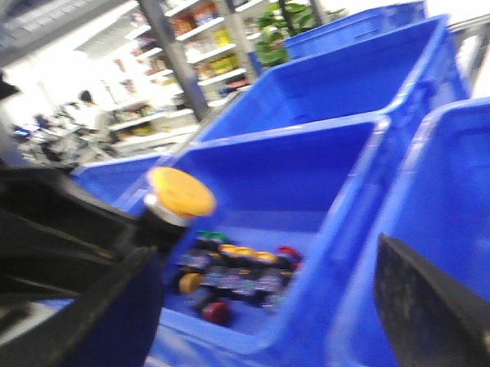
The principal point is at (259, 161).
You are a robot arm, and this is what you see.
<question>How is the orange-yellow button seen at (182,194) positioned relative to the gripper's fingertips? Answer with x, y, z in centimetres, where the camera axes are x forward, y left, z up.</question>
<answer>(9.5, 4.3, 1.4)</answer>
